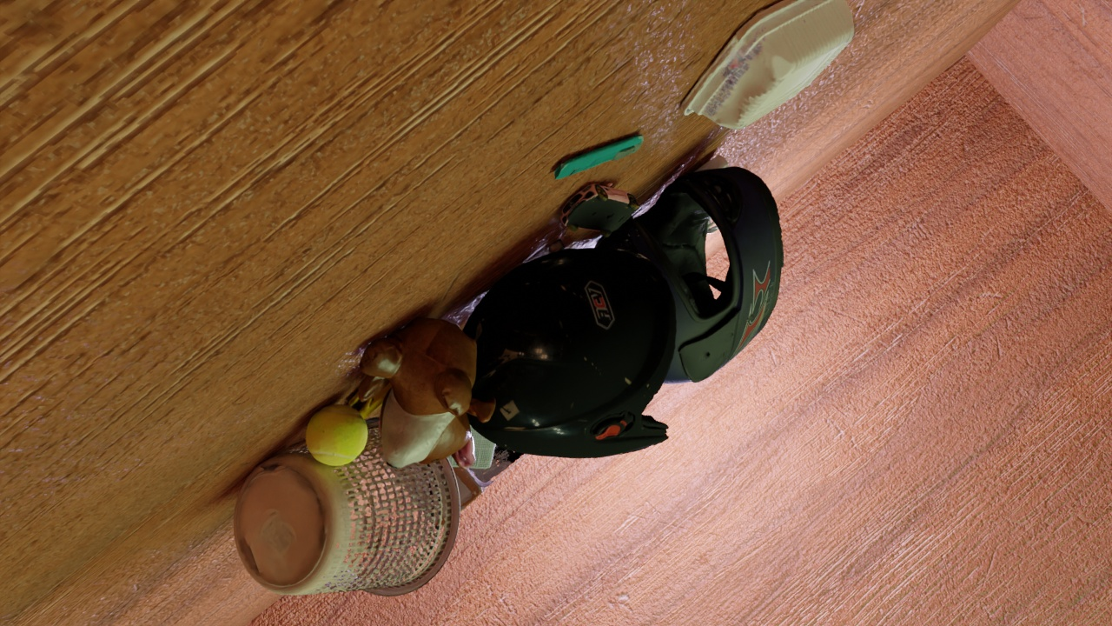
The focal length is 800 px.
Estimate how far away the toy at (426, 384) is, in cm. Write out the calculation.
Opposite edges: (426, 318), (426, 461)
Physical span ≈ 15.0 cm
Apparent span = 461 - 318 = 143 px
Depth = focal length * physical span / apparent span = 800 * 15.0 / 143 = 83.9 cm
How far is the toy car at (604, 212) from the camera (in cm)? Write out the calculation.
Opposite edges: (561, 209), (637, 208)
Physical span ≈ 8.3 cm
Apparent span = sqrt((637 - 561)^2 + (209 - 208)^2) = 76 px
Depth = focal length * physical span / apparent span = 800 * 8.3 / 76 = 87.4 cm
